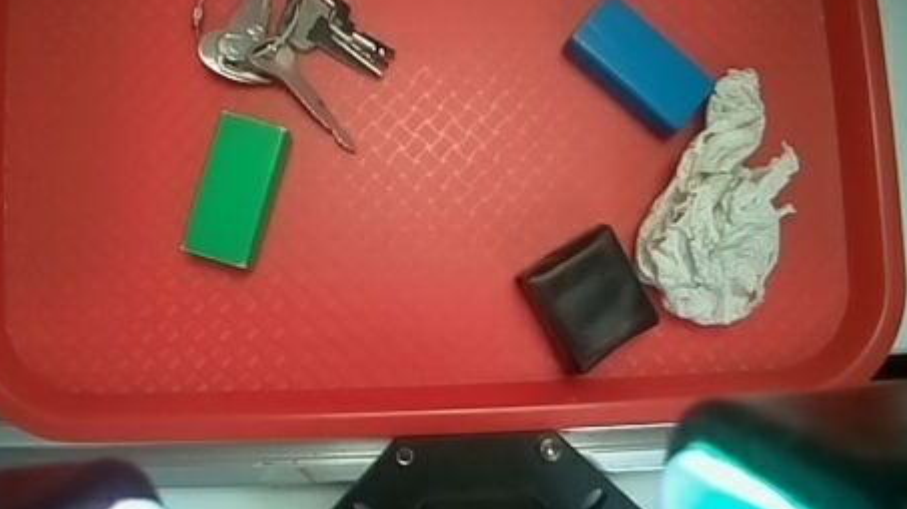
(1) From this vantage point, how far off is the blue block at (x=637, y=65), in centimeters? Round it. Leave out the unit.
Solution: 30
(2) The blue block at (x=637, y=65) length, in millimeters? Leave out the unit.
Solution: 66
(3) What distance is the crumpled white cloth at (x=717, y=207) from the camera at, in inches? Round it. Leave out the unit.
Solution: 12
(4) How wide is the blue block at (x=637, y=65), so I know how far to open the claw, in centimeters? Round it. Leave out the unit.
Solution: 4
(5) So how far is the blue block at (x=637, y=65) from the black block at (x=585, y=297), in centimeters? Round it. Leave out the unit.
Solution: 11
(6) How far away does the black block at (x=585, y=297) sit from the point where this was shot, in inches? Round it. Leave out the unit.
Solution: 11
